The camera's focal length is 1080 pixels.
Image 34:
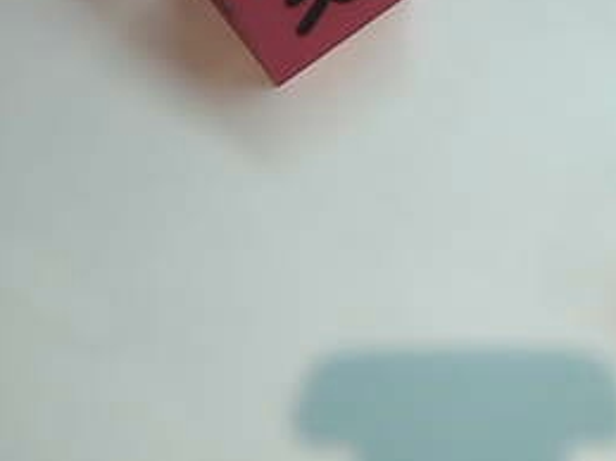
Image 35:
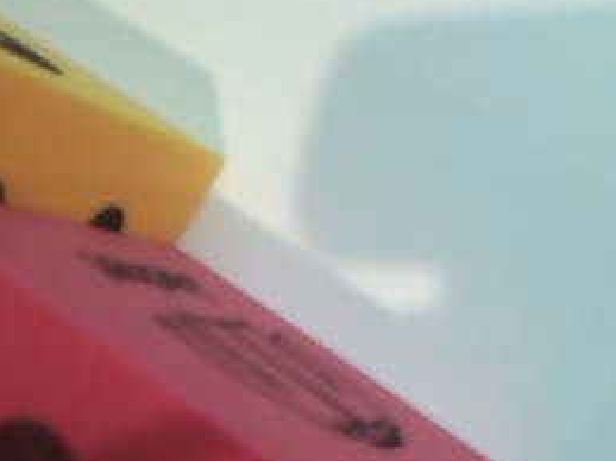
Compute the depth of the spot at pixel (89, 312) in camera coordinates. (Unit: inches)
~3.4 inches

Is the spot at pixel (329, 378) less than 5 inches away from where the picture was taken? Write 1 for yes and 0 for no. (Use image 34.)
0

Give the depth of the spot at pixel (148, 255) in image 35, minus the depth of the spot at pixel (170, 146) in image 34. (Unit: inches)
-8.5 inches

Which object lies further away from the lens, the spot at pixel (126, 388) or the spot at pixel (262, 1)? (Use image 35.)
The spot at pixel (262, 1)

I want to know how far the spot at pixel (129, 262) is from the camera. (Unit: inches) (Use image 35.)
~4.3 inches

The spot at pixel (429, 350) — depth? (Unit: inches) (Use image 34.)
~11.9 inches

